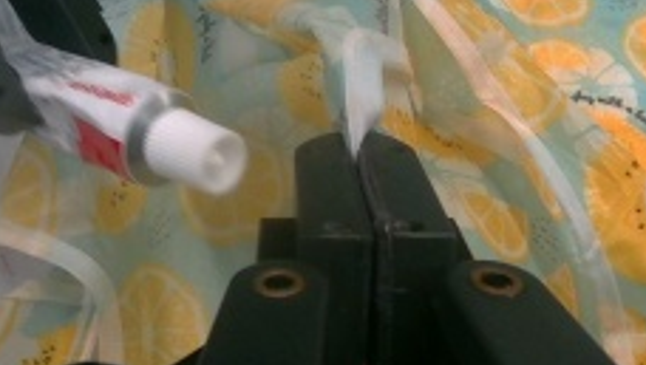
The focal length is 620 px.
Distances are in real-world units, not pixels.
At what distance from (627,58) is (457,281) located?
26.1cm

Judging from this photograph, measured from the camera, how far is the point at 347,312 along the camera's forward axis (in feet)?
0.266

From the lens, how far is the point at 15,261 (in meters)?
0.240

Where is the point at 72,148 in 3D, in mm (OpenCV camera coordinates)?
(-59, -8, 141)

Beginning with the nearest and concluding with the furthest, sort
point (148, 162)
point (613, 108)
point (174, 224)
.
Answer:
point (148, 162) → point (174, 224) → point (613, 108)

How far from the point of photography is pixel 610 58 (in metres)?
0.291

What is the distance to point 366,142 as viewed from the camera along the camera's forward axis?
11.1cm

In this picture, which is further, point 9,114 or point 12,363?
point 12,363

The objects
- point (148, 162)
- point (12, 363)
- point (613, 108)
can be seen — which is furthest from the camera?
point (613, 108)

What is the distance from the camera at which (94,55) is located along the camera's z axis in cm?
15.6

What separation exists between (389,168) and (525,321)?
35 millimetres

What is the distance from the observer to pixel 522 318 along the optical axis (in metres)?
0.068

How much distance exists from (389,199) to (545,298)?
0.97 inches

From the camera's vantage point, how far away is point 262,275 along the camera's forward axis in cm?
7.4

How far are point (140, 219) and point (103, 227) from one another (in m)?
0.011

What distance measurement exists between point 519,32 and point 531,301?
0.255 meters

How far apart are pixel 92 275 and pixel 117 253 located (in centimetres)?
1.0

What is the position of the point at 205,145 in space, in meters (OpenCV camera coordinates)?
(-0.020, -0.006, 0.105)

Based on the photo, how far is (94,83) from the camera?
0.440 ft

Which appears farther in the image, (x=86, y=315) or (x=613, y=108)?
(x=613, y=108)

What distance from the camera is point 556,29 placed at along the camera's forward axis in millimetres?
299

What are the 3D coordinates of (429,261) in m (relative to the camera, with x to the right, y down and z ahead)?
(0.013, 0.010, 0.080)

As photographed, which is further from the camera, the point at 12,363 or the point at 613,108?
the point at 613,108
